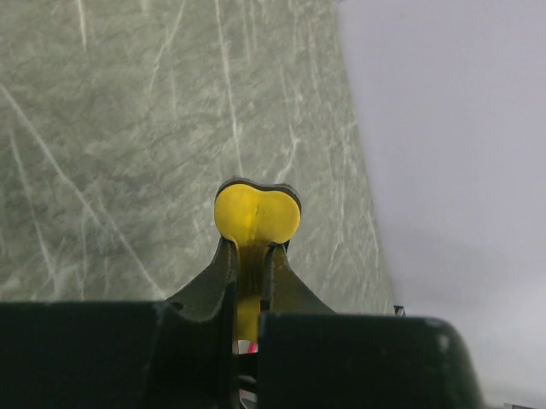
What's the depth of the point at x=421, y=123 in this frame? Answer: ~64.7 cm
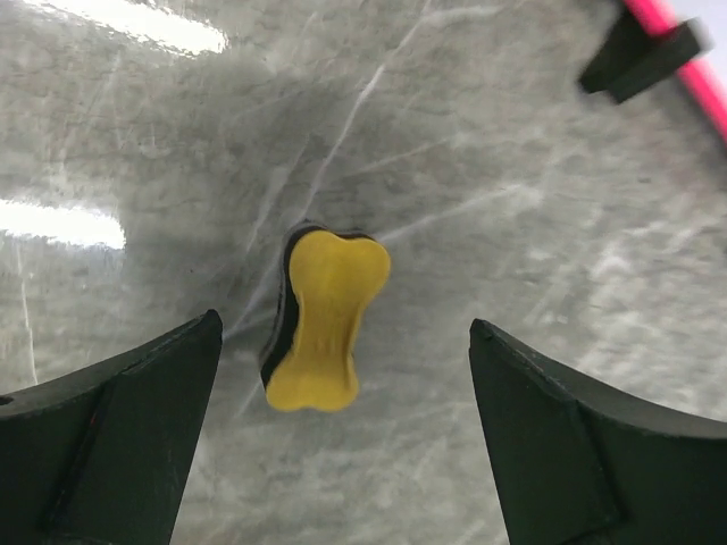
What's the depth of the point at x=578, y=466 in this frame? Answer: ~7.2 cm
